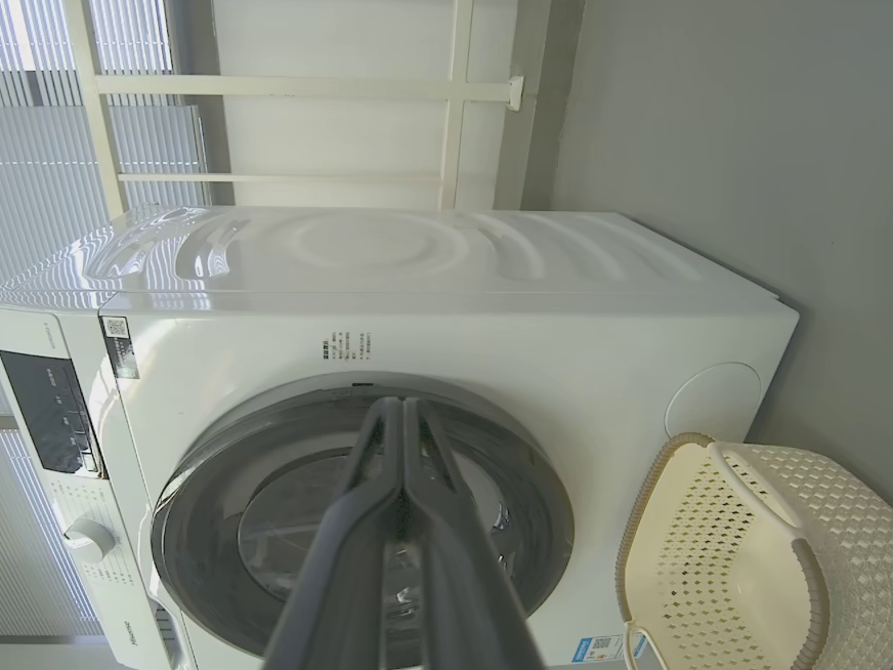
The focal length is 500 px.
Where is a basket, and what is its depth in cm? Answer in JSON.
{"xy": [780, 579], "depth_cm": 53.0}
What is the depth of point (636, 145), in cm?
77.8
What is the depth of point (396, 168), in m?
1.15
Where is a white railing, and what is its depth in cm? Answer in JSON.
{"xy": [97, 84], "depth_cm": 99.3}
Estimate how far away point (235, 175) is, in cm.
112.0
